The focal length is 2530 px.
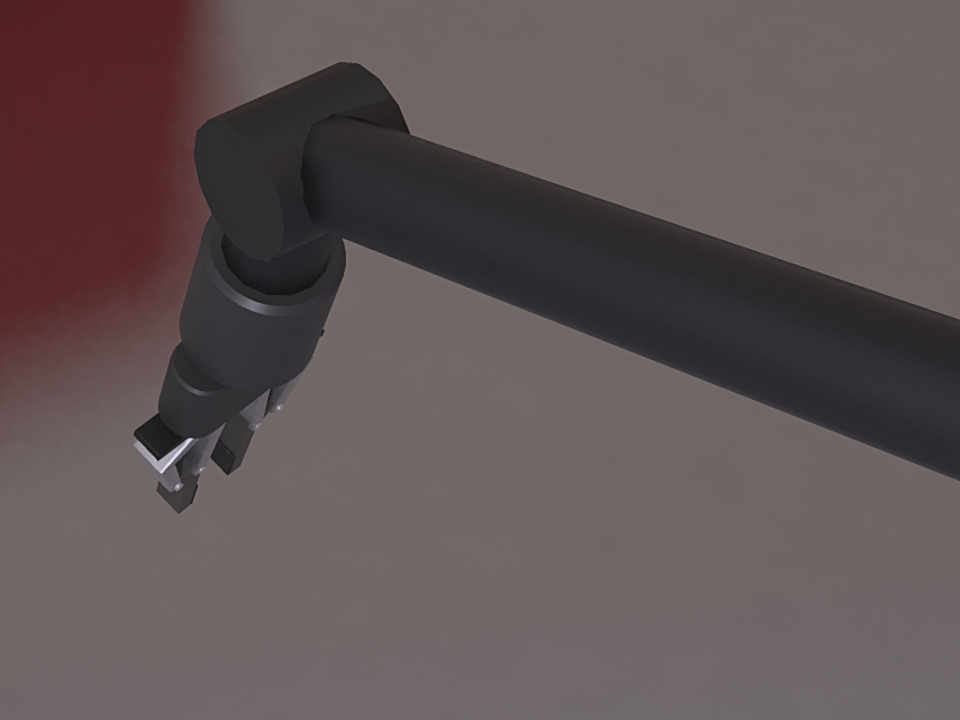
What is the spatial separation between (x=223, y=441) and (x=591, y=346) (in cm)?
135.0

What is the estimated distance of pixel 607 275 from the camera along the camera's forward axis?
2.806 feet

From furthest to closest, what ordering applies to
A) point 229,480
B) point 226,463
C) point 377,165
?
point 229,480 → point 226,463 → point 377,165

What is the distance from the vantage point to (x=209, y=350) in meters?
1.099

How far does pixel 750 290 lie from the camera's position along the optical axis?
815mm

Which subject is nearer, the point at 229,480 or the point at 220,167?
the point at 220,167

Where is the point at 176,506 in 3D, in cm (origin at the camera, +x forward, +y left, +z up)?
(125.1, 15.0, -7.2)

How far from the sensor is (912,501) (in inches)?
95.36

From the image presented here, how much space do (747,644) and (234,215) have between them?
1352mm

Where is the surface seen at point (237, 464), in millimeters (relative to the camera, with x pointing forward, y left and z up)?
(1269, 122, -52)

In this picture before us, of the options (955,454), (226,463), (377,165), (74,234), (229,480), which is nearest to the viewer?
(955,454)

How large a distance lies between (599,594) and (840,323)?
5.075 feet

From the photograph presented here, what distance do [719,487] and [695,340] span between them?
1.616 meters

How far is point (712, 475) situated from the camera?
2.442 meters

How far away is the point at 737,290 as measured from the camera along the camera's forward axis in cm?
81.8

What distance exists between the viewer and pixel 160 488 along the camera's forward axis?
1252 millimetres

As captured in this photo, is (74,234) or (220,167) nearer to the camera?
(220,167)

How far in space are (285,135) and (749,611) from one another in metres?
1.405

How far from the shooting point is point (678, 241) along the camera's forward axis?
2.782ft

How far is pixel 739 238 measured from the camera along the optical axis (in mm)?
2724

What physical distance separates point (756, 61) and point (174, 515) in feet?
3.257

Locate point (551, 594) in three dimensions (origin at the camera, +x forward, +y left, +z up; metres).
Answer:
(2.316, -0.066, -0.215)

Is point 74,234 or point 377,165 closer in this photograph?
point 377,165
